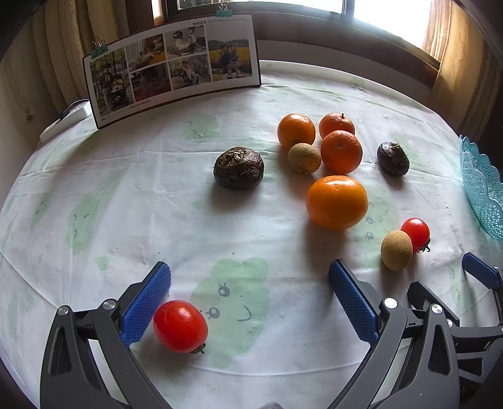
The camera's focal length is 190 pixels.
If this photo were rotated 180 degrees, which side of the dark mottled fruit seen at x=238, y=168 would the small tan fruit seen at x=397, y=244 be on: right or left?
Left
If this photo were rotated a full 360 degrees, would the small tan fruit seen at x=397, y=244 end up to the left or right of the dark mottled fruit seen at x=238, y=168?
Right
